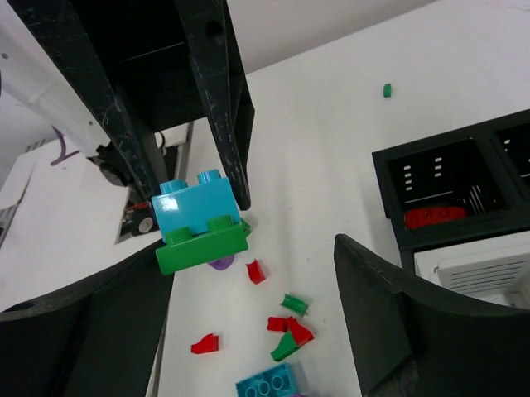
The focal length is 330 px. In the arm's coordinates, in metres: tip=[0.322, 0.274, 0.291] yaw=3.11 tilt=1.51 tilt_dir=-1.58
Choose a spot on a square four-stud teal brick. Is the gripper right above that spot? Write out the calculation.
Square four-stud teal brick: pixel (183, 206)
Going straight down, the gripper lands at: (255, 242)
Gap right in the picture: about -0.017 m
Gap up in the picture: about 0.002 m
Picture right, in the arm's axes = (cos(yaw), sin(yaw)) = (cos(3.11), sin(3.11)) = (-1.000, 0.032)
Picture up, in the arm's axes = (-sin(yaw), cos(yaw)) = (-0.032, -1.000)
Move = gap right * picture right + gap up * picture up = -0.017 * (-1.000, 0.032) + 0.002 * (-0.032, -1.000) = (0.017, -0.003) m
New position = tip + move = (0.322, 0.274) + (0.017, -0.003) = (0.339, 0.271) m
Length of the move = sqrt(0.017^2 + (-0.003)^2) = 0.017 m
Lined up (within 0.02 m)? 0.017 < 0.02, so yes
